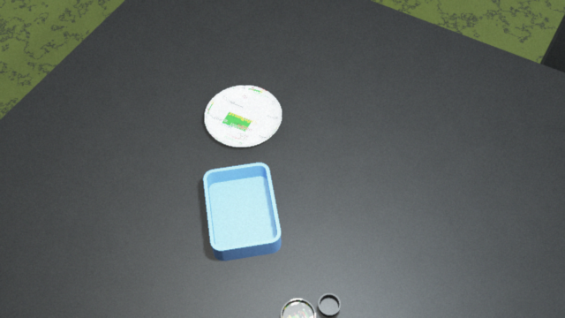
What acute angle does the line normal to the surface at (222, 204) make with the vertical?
0°
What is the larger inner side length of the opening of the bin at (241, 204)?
161 millimeters
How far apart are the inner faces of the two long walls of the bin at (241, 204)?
116 millimeters
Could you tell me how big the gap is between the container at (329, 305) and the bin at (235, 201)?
122 millimeters
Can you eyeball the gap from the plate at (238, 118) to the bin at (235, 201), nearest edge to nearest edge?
59 millimeters
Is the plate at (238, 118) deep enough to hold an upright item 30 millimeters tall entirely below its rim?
no
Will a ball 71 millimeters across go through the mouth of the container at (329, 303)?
no
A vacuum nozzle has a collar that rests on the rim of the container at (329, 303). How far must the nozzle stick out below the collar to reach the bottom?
15 millimeters
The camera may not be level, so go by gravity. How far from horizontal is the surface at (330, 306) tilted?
0°
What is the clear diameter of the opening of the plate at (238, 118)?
160 millimeters
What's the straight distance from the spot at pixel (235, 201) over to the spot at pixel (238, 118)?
203 millimeters
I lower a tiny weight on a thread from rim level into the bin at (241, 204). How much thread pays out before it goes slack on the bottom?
40 millimeters
